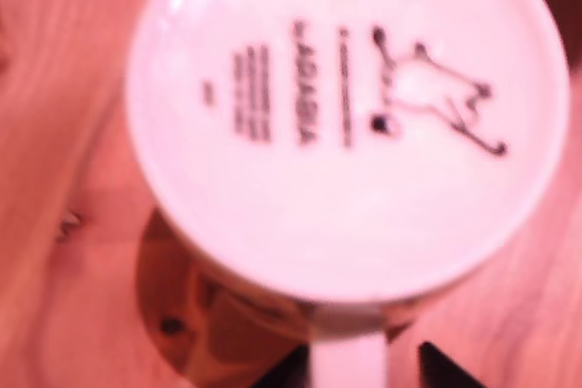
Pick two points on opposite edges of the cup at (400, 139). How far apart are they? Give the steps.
Real size ≈ 6.9 cm
Edge pixels: (198, 257), (561, 46)
Size in pixels = √((561 − 198)² + (257 − 46)²) = 420 px
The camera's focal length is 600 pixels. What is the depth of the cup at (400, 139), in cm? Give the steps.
Distance from the camera = focal length × real size / size in pixels = 600 × 6.9 / 420 = 9.9 cm
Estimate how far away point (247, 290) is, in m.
0.10
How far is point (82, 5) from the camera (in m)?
0.18
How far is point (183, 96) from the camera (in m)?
0.10
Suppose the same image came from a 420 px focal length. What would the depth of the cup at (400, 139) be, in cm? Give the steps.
Distance from the camera = focal length × real size / size in pixels = 420 × 6.9 / 420 = 6.9 cm
